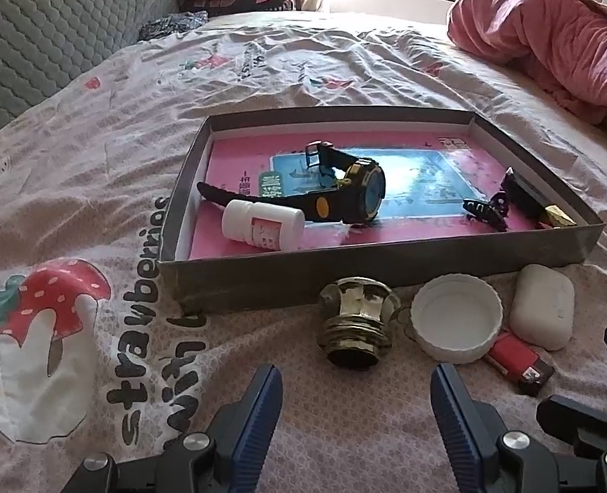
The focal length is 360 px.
What's farther from the viewpoint: the point at (340,386) or the point at (414,177)?
point at (414,177)

How far from the camera would you say the point at (110,154) is? Answer in centimeters. Leave out the unit.
33.8

Of the two, the point at (178,470) and the point at (291,42), which is closest to the camera?
point at (178,470)

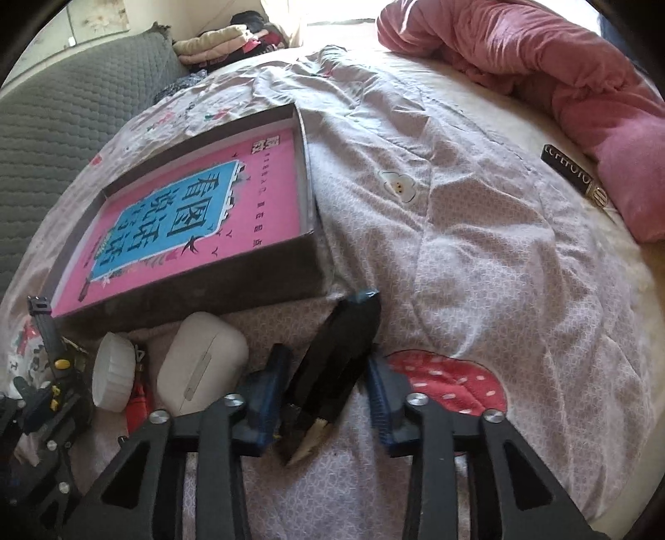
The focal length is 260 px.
What's farther from the viewpoint: the point at (319,272) or the point at (257,397)?
point at (319,272)

How far from the camera would you say the point at (216,384) is? Answer in centimeters. Leave out the unit.
10.4

Of the two, the point at (235,197) and the point at (374,258), which is closest to the camera?
point at (374,258)

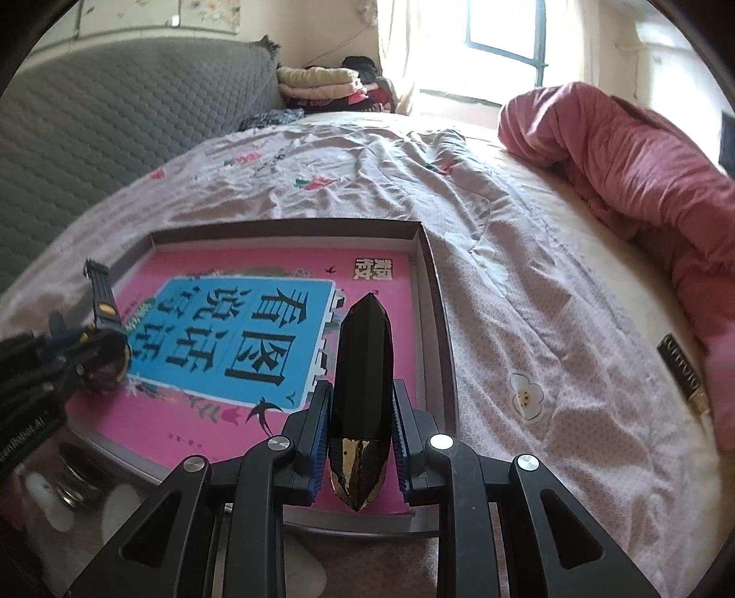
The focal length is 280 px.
What's farther from the viewpoint: the point at (303,246) or the point at (225,393)?
point at (303,246)

How far from the camera would you say the point at (396,75) is? Answer in centimeters. Leave out the unit.
172.7

Of the two, the point at (276,374) and the point at (146,245), which is closest to the camera?
point at (276,374)

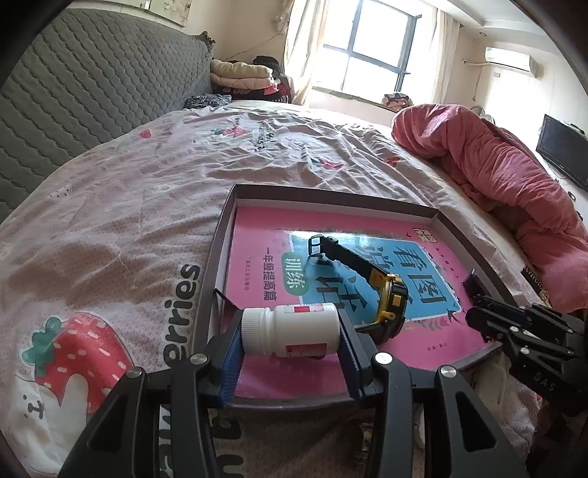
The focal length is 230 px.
What's farther from the viewpoint: the point at (461,114) or the point at (294,99)?
point at (294,99)

How far from the camera would you say the point at (429,366) is? Answer in centimeters. Leave out the unit.
13.4

Of the two, the point at (140,394) and the point at (338,319), which is closest to the camera?
point at (140,394)

